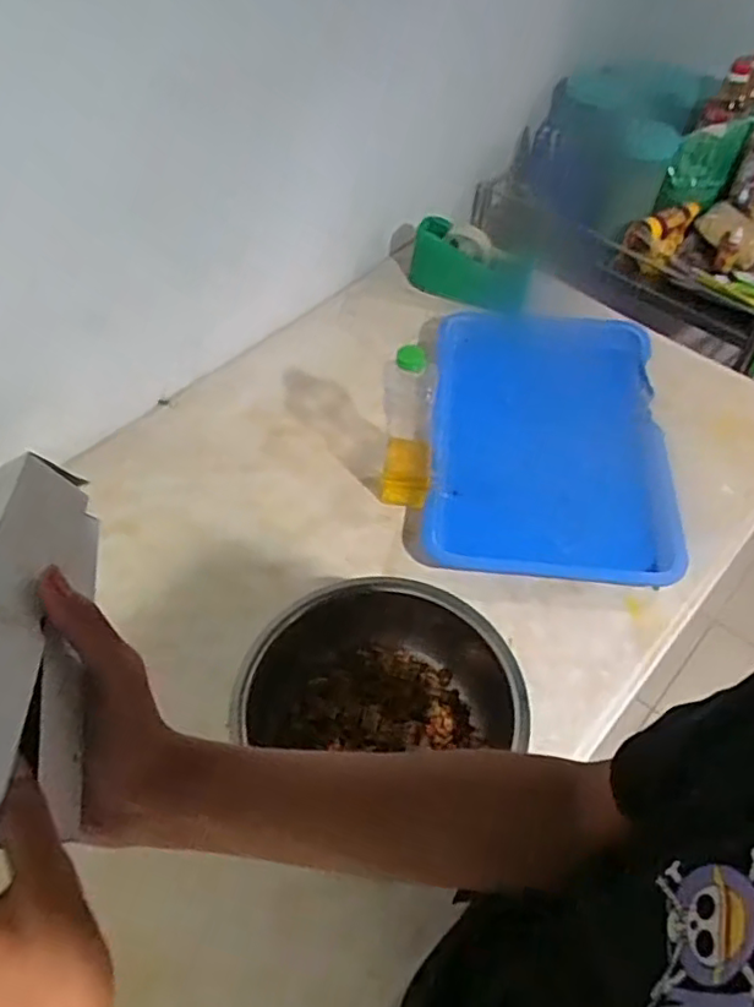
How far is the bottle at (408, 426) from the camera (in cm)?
88.8
